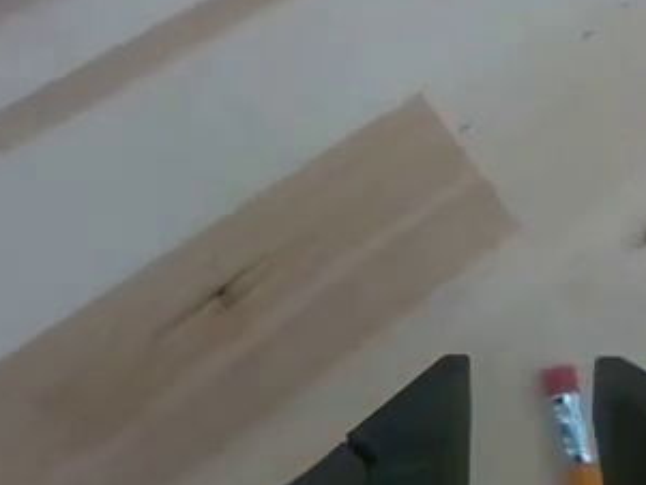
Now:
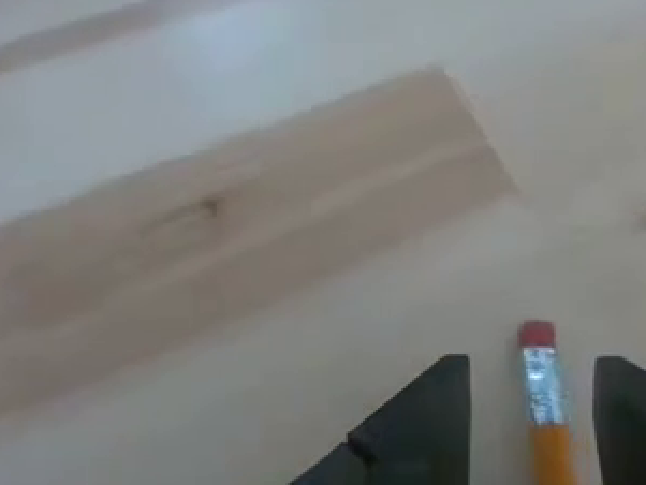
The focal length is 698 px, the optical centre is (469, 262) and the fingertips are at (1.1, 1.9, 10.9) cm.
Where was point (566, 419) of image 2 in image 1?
[593, 456]
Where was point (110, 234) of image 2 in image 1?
[128, 343]
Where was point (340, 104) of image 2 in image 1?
[327, 157]
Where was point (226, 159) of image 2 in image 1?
[225, 242]
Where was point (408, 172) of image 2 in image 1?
[411, 224]
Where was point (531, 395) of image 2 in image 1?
[562, 438]
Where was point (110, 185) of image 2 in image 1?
[112, 290]
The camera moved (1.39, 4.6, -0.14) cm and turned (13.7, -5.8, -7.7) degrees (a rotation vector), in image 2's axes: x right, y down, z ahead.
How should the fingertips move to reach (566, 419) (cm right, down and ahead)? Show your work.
In image 1: (593, 456)
Lens distortion: small
Corrected for the turn = (593, 456) rotated by (-13.7, 5.8, 7.7) degrees = (642, 682)
Shift in y = 682 - 419 = 263 px
Pixels from centre = 682 - 262 = 420 px
Depth = (focal length × move down - pixels from centre × move ahead) / shift = (698 × 4.6 - 420 × (-0.14)) / 263 = (3210.8 - (-58.8)) / 263 = 3269.6 / 263 = 12.4 cm
Right of the camera = (x - centre x) × depth / focal length = (566 - 469) × 12.4 / 698 = 1.7 cm
Down from the camera = (y - centre y) × depth / focal length = (419 - 262) × 12.4 / 698 = 2.8 cm
Offset = (right, down, depth) - fingertips = (1.7, 2.8, 12.4) - (1.1, 1.9, 10.9) = (0.6, 0.9, 1.5) cm
Is that point where the fingertips would close? maybe
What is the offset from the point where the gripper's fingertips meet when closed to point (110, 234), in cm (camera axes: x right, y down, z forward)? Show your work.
In image 1: (128, 343)
Lens distortion: small
Corrected for the turn = (128, 343) rotated by (-13.7, 5.8, 7.7) degrees = (179, 469)
Shift in y = 469 - 234 = 235 px
Pixels from centre = 469 - 262 = 207 px
Depth = (focal length × move down - pixels from centre × move ahead) / shift = (698 × 4.6 - 207 × (-0.14)) / 235 = (3210.8 - (-28.98)) / 235 = 3239.78 / 235 = 13.8 cm
Right of the camera = (x - centre x) × depth / focal length = (110 - 469) × 13.8 / 698 = -7.1 cm
Down from the camera = (y - centre y) × depth / focal length = (234 - 262) × 13.8 / 698 = -0.6 cm
Offset = (right, down, depth) - fingertips = (-7.1, -0.6, 13.8) - (1.1, 1.9, 10.9) = (-8.2, -2.5, 2.9) cm
Is that point where the fingertips would close? no
